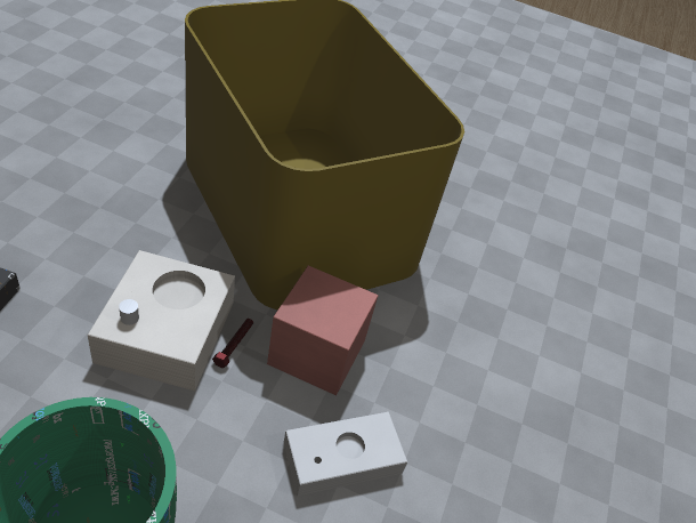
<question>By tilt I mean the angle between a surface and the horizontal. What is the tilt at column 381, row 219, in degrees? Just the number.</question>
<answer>90</answer>
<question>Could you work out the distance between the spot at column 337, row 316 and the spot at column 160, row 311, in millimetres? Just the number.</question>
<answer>110</answer>
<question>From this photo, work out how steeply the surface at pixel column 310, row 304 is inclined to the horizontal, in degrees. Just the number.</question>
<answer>0</answer>
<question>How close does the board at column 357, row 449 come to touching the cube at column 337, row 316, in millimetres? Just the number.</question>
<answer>25</answer>
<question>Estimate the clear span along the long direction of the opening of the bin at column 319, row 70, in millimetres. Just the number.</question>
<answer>188</answer>
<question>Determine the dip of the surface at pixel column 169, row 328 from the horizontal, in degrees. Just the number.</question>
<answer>0</answer>
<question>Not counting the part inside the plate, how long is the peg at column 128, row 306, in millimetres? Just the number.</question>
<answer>11</answer>
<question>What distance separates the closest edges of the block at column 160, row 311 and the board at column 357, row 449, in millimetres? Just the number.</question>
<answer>65</answer>
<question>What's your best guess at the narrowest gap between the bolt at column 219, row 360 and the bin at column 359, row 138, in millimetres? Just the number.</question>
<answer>21</answer>
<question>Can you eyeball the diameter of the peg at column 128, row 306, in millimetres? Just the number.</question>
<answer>11</answer>
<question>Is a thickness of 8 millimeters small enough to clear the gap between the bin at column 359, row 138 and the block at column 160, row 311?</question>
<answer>Yes.</answer>
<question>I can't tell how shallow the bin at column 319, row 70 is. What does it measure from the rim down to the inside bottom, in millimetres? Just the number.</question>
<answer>123</answer>
